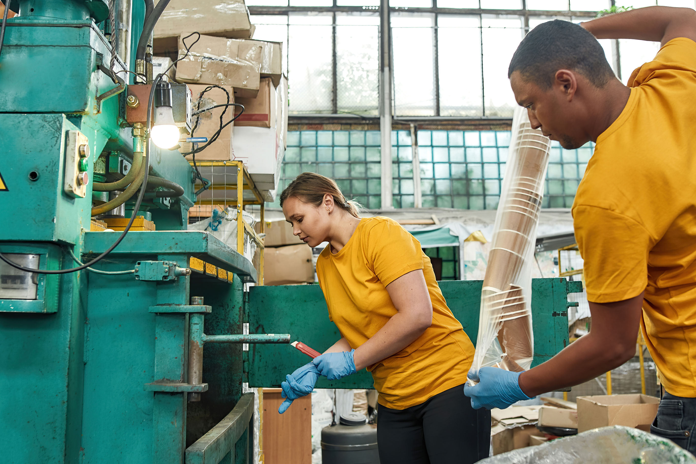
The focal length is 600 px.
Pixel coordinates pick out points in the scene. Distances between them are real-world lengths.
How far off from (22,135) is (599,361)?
50.7 inches

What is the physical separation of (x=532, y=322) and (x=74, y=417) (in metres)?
1.29

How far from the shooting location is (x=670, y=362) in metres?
1.05

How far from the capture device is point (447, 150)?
25.9 feet

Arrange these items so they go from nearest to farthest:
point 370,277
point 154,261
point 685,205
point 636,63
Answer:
1. point 685,205
2. point 154,261
3. point 370,277
4. point 636,63

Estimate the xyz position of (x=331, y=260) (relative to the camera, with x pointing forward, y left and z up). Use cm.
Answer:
(184, 5, -9)

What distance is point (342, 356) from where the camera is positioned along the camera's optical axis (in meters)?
1.68

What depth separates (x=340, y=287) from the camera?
1.80m

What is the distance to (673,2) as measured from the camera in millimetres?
7842

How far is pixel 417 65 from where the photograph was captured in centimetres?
797

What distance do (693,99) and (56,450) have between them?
1444 millimetres

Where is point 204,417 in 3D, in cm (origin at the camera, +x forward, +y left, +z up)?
(210, 49, -64)

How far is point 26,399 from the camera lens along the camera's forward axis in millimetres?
1318

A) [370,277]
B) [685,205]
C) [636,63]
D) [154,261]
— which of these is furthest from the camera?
[636,63]

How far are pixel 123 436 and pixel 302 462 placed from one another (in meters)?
3.04

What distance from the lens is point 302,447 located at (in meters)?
4.15

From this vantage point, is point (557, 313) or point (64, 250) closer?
point (64, 250)

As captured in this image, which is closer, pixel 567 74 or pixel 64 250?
pixel 567 74

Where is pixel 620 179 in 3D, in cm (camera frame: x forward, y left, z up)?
(97, -45, 9)

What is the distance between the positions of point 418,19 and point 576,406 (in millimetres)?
5458

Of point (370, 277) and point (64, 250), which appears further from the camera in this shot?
point (370, 277)

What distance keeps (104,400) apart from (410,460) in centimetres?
86

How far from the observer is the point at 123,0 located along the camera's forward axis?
2283mm
